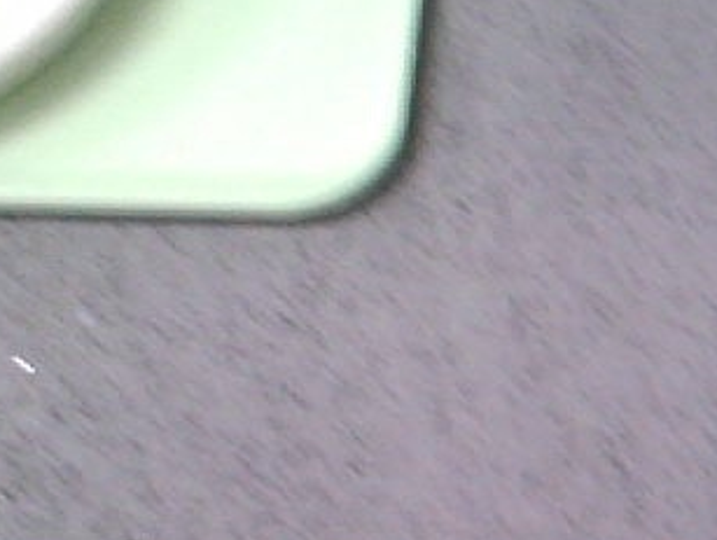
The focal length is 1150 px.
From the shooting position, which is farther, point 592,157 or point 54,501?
point 592,157

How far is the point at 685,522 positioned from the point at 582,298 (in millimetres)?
70

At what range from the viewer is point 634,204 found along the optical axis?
0.330 metres

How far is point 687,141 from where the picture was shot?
1.114 ft

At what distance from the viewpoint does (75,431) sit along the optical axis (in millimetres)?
322

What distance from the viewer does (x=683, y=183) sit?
0.332 m

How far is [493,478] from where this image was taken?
0.960 feet

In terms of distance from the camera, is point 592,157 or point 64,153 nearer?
point 592,157

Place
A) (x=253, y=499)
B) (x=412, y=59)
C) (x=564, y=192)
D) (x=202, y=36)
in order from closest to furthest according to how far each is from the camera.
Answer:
(x=253, y=499) < (x=564, y=192) < (x=412, y=59) < (x=202, y=36)

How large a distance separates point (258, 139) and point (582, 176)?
0.332 ft

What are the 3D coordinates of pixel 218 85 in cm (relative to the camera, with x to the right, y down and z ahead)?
(-4.5, -5.9, 37.9)

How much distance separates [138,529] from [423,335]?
0.090 m

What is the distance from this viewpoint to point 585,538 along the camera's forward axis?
0.279m

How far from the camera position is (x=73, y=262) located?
0.353 metres

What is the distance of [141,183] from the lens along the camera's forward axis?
14.06 inches

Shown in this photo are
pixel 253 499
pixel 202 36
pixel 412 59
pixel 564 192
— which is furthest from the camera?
pixel 202 36

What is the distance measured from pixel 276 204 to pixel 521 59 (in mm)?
95

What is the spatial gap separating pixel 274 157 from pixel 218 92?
36 mm

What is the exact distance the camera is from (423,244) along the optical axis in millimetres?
336

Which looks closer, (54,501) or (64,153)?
(54,501)

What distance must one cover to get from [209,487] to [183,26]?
0.167m

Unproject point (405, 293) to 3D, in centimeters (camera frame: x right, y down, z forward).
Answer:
(1.3, 0.7, 32.8)

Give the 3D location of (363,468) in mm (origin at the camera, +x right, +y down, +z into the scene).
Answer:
(1, 52, 300)
